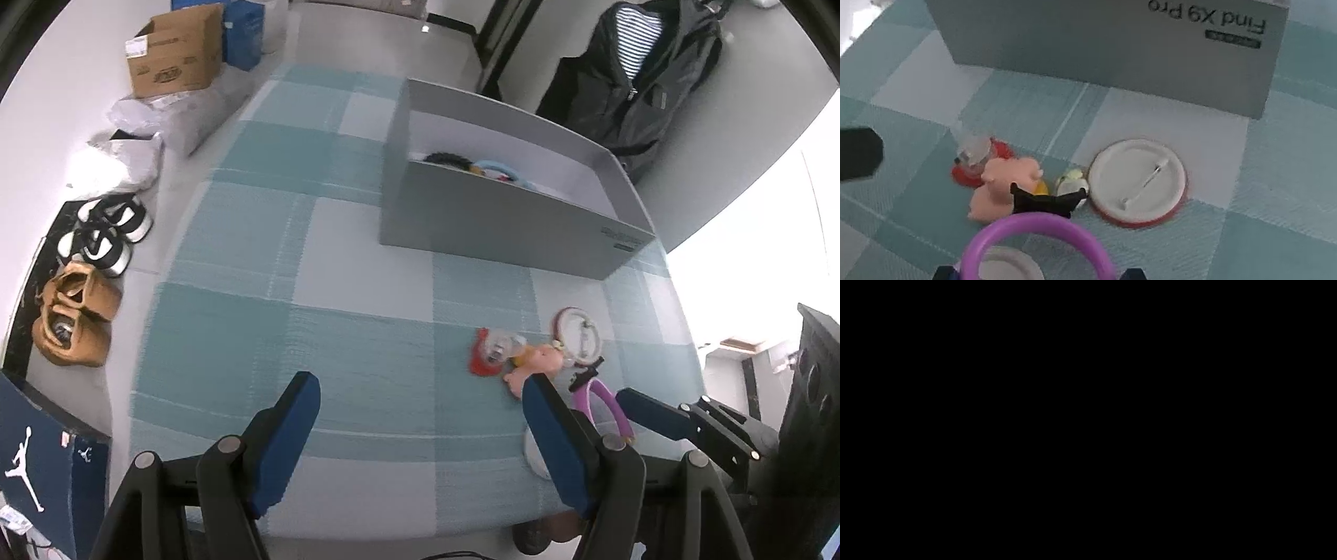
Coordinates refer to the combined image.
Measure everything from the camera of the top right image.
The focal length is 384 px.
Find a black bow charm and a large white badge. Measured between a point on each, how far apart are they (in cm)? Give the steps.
Black bow charm: pixel (1047, 202), depth ~ 13.9 cm
Large white badge: pixel (1139, 181), depth ~ 15.4 cm
Gap in the image plane ~ 3.9 cm
Depth gap = 15.4 - 13.9 = 1.5 cm
Distance = sqrt(gap in the image plane**2 + depth gap**2) = sqrt(3.9**2 + 1.5**2) = 4.2 cm
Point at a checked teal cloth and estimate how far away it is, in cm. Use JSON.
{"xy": [1311, 255], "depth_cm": 12.0}
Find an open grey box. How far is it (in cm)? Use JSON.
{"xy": [1094, 38], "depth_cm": 16.7}
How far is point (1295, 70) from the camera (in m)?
0.169
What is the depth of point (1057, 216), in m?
0.133
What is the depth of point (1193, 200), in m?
0.146
